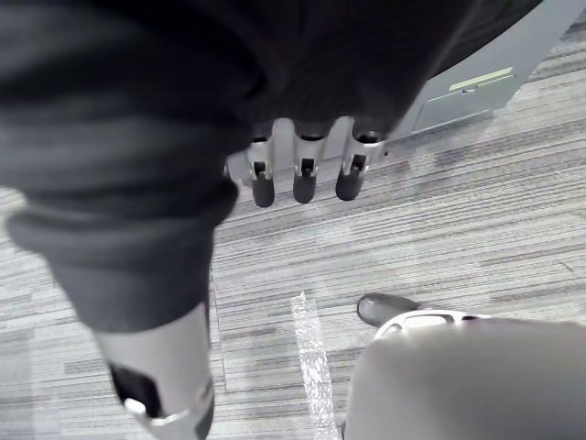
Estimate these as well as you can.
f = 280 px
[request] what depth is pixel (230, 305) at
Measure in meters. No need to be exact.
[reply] 0.65 m
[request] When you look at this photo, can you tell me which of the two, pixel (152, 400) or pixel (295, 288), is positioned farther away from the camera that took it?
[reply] Pixel (295, 288)
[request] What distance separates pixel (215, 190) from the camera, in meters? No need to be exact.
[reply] 0.06 m
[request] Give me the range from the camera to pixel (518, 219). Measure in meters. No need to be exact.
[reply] 0.54 m
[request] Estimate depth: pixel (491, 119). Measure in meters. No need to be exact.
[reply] 0.58 m
